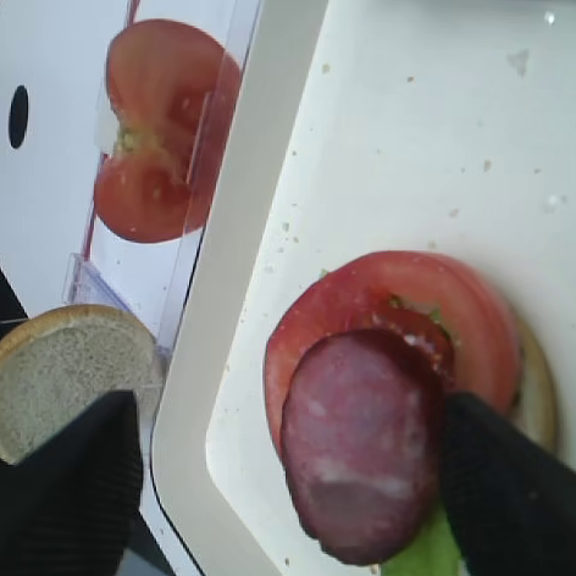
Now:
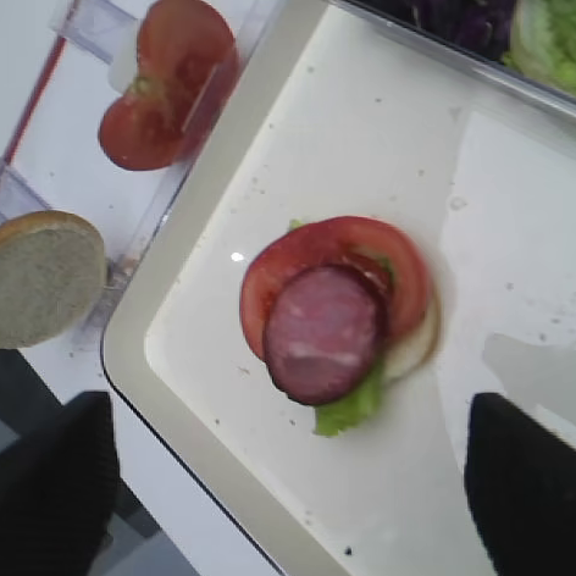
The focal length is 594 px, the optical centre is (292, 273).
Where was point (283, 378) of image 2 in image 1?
[313, 518]
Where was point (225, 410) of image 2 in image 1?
[293, 539]
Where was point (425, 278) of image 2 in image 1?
[504, 334]
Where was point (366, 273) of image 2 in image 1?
[407, 338]
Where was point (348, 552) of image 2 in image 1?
out of view
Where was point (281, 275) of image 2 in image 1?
[305, 352]
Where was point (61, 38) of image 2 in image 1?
hidden
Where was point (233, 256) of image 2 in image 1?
hidden
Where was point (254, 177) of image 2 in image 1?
[286, 222]
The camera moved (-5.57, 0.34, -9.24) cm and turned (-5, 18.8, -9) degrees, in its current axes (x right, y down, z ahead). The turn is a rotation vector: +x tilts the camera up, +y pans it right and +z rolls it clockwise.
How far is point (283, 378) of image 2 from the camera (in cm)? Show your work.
In image 1: (313, 518)
Lens distortion: small
With the camera's turn undone = (313, 518) rotated by (5, -18.8, 9) degrees = (80, 455)
Shift in x = 80 - 283 = -203 px
Pixels from centre = 80 - 292 = -212 px
Depth = (focal length * move right - pixels from centre * move ahead) / shift = (594 * (-5.57) - (-212) * (-9.24)) / (-203) = (-3308.58 - 1958.88) / (-203) = -5267.46 / (-203) = 25.9 cm
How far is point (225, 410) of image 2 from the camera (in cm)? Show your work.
In image 1: (293, 539)
Lens distortion: small
With the camera's turn undone = (293, 539) rotated by (5, -18.8, 9) degrees = (55, 475)
Shift in x = 55 - 225 = -170 px
Pixels from centre = 55 - 292 = -237 px
Depth = (focal length * move right - pixels from centre * move ahead) / shift = (594 * (-5.57) - (-237) * (-9.24)) / (-170) = (-3308.58 - 2189.88) / (-170) = -5498.46 / (-170) = 32.3 cm
